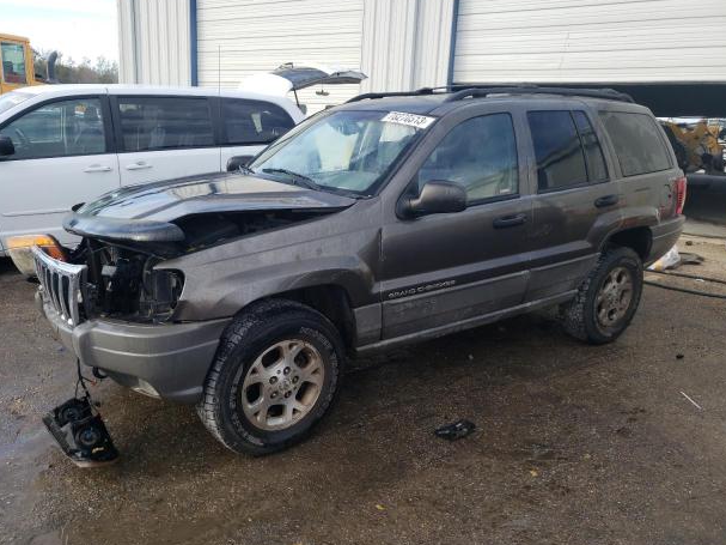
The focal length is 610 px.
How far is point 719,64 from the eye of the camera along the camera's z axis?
8401 mm

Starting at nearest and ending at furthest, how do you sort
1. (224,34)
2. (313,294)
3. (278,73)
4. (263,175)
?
(313,294) → (263,175) → (278,73) → (224,34)

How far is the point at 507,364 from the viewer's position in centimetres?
442

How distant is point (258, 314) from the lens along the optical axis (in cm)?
295

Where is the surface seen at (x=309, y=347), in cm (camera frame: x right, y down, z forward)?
(-28, 39, 313)

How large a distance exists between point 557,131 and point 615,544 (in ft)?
8.69

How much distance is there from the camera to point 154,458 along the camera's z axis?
307 cm

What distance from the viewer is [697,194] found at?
1566 centimetres

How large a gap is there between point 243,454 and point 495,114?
2499 millimetres

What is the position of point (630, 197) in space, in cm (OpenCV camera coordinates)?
(201, -56, 456)

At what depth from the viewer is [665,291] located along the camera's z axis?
6433 millimetres

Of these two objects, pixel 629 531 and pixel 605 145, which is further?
pixel 605 145

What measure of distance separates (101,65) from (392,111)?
46263 mm

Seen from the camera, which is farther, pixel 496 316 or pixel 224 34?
pixel 224 34

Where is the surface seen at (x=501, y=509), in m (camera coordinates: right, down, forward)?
(0.63, 1.08, 2.77)

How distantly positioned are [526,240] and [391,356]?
1305mm

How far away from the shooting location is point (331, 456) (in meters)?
3.14

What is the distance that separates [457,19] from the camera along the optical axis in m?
10.5

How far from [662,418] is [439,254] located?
170 cm

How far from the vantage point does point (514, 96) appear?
13.7 ft

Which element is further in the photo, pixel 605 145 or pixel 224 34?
pixel 224 34

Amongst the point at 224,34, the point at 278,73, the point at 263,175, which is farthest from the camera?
the point at 224,34

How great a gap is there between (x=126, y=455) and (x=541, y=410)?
7.84 ft
